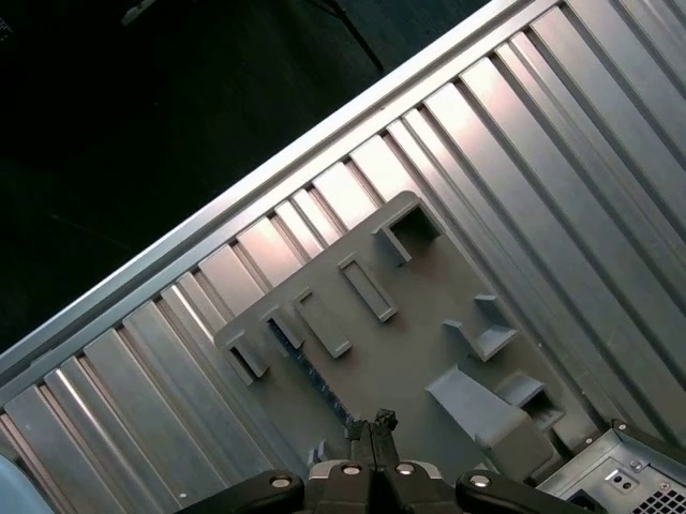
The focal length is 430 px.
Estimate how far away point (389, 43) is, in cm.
121.5
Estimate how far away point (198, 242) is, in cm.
36.3
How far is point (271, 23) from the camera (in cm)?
121.8
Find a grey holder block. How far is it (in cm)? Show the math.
Location: (501, 427)
Edges: (472, 437), (508, 405)
Span in pixels = sqrt((508 - 472)^2 + (437 - 405)^2) = 48 px
Real span: about 2.6 cm
Depth = focal length * real span / span in pixels = 430 * 2.6 / 48 = 23.3 cm
